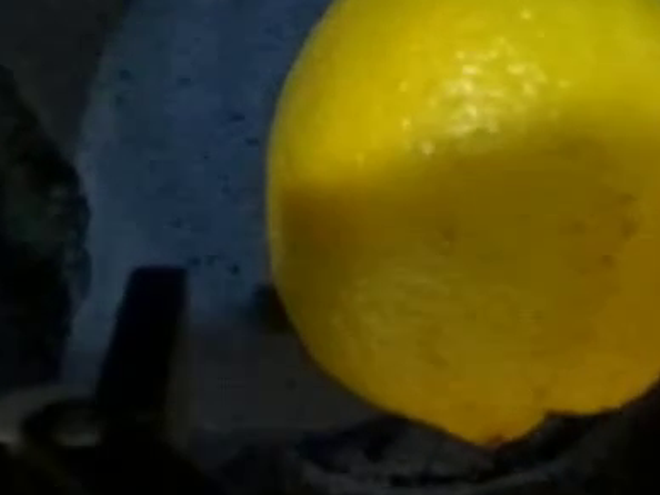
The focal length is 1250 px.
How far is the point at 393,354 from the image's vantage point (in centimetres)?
18.0

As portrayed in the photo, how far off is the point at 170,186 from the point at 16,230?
0.084ft

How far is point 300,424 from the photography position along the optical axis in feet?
0.74

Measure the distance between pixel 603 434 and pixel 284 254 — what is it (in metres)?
0.09

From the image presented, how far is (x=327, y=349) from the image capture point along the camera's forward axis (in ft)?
0.61

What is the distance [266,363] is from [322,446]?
2.1 cm

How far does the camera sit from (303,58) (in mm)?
188

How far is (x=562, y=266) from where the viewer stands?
0.564 ft

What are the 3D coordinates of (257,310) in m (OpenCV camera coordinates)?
(-0.012, 0.011, 0.214)

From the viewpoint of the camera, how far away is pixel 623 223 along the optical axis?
0.17 m

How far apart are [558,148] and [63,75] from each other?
75 mm

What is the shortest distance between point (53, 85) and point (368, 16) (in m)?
0.05

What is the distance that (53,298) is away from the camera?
0.20 meters

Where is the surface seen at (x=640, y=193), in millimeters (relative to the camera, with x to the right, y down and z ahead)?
(42, -7, 169)

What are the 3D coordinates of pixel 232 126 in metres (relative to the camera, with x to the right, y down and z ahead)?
(-0.016, -0.019, 0.200)

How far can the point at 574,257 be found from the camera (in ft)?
0.56

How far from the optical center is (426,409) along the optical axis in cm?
18.7

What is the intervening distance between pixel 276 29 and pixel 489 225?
0.05 meters
